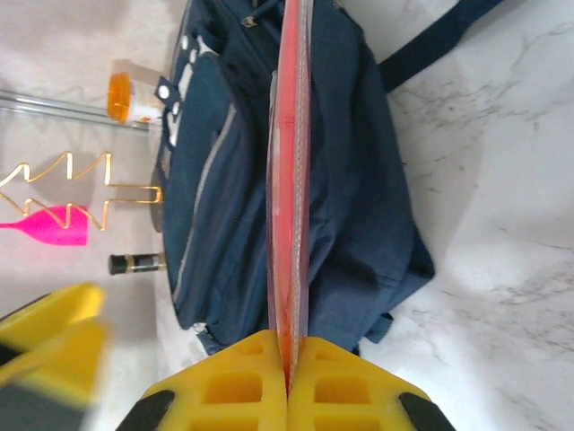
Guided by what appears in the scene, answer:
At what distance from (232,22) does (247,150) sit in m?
0.162

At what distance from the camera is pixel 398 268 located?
0.772 feet

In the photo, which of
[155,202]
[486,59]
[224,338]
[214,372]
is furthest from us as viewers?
[155,202]

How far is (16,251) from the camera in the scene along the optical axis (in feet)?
2.373

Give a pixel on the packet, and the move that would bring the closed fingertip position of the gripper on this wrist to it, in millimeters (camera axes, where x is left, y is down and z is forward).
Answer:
(289, 162), offset (0, -48, -15)

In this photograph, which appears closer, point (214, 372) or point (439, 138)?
point (214, 372)

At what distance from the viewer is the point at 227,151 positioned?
9.56 inches

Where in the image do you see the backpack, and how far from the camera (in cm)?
[359, 180], 23.8 cm

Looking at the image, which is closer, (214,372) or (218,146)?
(214,372)

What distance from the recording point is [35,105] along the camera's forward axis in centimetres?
78.6

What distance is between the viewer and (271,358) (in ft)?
0.251

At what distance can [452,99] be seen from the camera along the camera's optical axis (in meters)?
0.234

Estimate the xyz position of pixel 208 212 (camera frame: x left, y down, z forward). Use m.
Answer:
(0.060, -0.005, 0.271)

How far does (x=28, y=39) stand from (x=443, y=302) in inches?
29.84

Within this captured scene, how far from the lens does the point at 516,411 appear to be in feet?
0.654

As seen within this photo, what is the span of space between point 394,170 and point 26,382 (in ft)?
0.747

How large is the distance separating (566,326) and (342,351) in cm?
16.9

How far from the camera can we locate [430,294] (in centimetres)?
24.5

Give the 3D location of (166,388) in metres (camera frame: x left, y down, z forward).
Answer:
(0.022, 0.031, 0.064)
